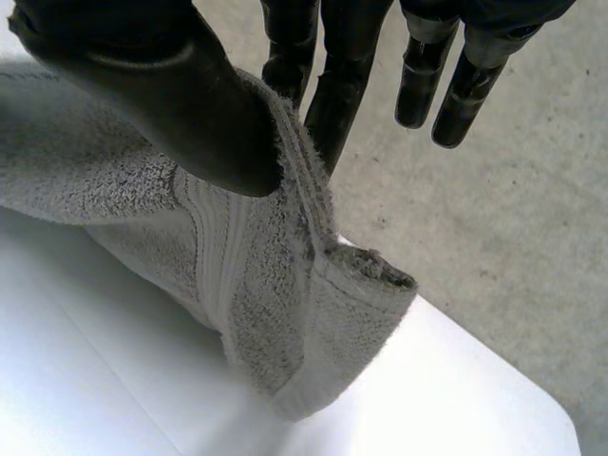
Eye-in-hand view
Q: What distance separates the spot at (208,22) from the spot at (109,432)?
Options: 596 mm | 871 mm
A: 871 mm
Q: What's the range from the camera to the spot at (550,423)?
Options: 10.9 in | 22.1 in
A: 22.1 in
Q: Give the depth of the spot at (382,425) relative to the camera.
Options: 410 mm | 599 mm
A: 410 mm
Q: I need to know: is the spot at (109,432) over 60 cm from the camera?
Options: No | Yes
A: No
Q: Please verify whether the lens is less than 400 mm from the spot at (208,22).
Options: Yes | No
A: No
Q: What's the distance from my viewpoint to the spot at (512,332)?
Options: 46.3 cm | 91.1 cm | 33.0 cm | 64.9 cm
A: 64.9 cm
